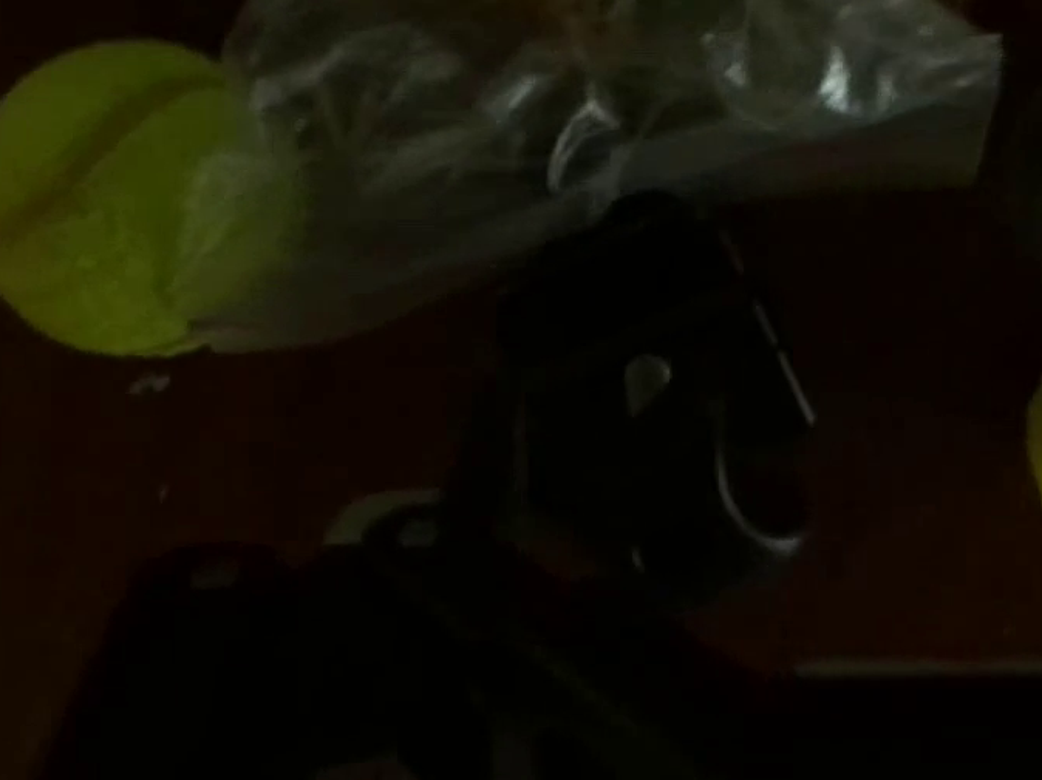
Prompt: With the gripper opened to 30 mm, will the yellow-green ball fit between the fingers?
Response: no

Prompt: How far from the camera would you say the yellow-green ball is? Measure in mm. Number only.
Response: 215

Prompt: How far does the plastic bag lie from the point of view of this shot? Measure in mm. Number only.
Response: 203

